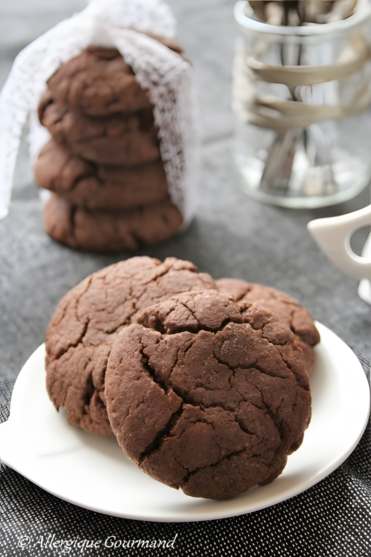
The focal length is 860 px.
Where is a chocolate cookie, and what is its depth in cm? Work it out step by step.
Pixel: (208, 393)
Edges: (126, 328), (286, 457)
Size in the image = √((286 − 126)² + (457 − 328)²) = 206 px
Actual size ≈ 7.0 cm
Depth = focal length × actual size / size in the image = 860 × 7.0 / 206 = 29.2 cm
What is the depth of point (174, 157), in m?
0.436
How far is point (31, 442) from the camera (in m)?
0.313
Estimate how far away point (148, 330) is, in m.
0.302
